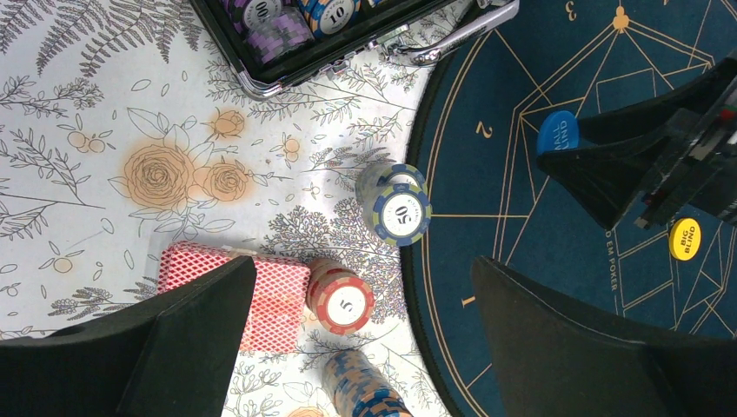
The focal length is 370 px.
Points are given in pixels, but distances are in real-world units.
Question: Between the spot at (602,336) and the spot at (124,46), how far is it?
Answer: 28.0 cm.

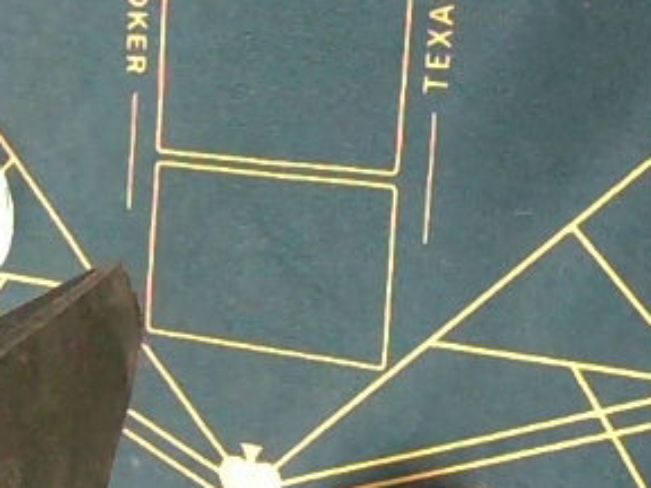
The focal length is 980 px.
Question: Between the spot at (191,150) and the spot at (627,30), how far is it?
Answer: 15.0 cm.

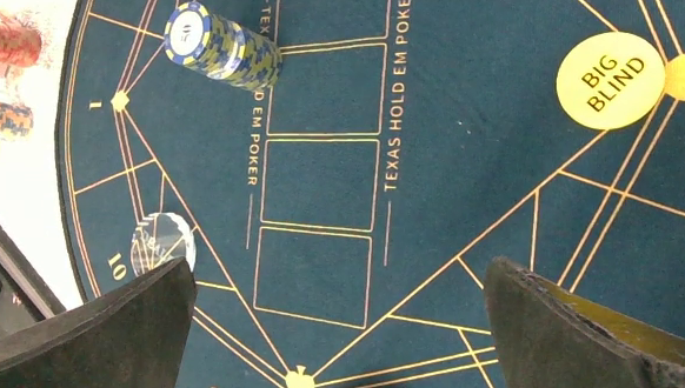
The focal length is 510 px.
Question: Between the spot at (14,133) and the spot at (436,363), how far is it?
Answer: 46.4 cm.

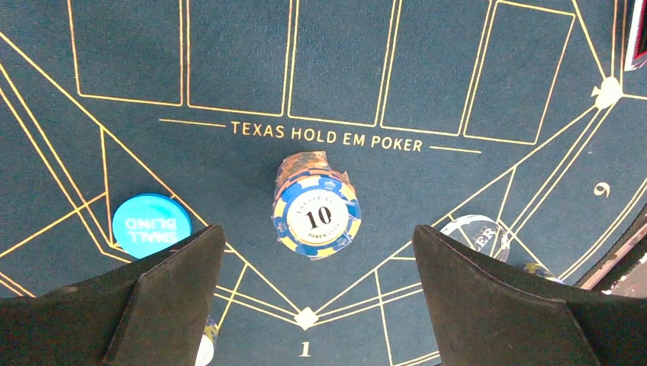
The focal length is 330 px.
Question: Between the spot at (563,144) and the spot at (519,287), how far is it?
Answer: 22.8 cm.

